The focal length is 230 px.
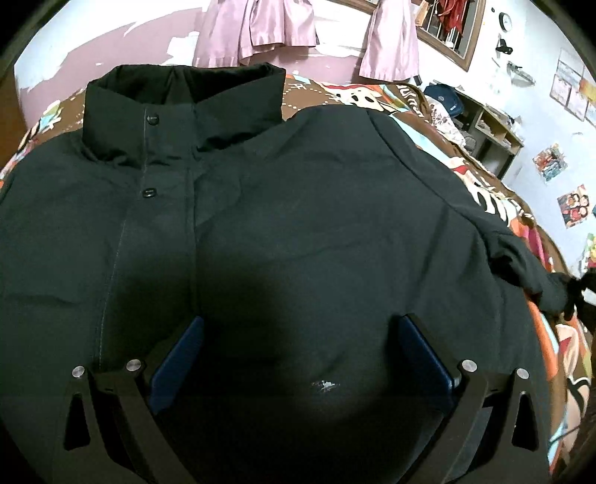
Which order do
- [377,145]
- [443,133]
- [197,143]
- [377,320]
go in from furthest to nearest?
[443,133] → [197,143] → [377,145] → [377,320]

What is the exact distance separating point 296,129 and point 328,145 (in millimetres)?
45

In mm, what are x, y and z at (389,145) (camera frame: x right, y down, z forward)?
(80, -93, 174)

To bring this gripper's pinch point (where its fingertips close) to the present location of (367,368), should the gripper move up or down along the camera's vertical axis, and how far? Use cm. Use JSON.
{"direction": "down", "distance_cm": 2.0}

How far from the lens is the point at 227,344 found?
9.8cm

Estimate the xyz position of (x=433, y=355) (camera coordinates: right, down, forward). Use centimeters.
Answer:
(5.2, 4.0, 7.1)

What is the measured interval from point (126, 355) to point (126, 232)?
7.5 centimetres

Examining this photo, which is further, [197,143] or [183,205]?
[197,143]

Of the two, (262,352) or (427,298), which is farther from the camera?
(427,298)

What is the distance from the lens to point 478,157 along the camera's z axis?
5.360ft

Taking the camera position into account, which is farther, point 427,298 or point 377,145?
point 377,145

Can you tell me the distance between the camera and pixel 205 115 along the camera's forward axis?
0.192 m

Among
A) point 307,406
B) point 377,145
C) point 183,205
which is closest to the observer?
point 307,406

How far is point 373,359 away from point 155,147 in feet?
0.822

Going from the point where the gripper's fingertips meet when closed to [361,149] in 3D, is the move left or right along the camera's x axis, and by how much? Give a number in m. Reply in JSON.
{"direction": "right", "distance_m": 0.052}

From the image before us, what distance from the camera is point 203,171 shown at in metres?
0.173

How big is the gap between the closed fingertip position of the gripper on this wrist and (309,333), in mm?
31

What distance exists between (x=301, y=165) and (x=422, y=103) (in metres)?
1.030

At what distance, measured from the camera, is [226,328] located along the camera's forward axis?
10.2cm

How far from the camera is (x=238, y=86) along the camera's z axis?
0.178 m

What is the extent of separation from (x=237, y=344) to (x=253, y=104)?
0.700 ft

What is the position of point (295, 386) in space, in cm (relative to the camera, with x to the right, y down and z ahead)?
(-0.1, 5.9, 8.7)

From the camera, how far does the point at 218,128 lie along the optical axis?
198mm

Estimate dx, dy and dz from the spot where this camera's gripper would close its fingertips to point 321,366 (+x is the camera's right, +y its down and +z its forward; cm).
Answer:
(1.0, 1.7, -3.8)

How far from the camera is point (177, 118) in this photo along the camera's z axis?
0.187m

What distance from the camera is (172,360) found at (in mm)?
71

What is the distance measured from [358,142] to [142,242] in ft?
0.596
